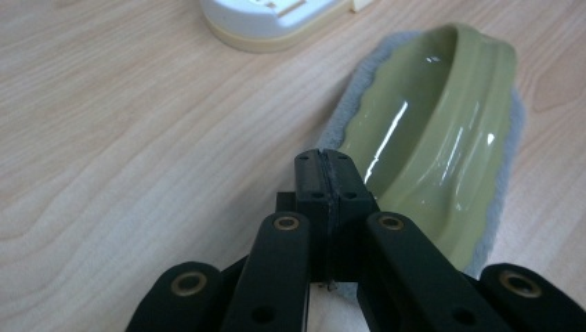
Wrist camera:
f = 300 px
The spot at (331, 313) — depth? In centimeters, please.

11.8 centimeters.

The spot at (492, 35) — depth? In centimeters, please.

18.4 centimeters.

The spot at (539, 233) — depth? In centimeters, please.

14.0 centimeters.

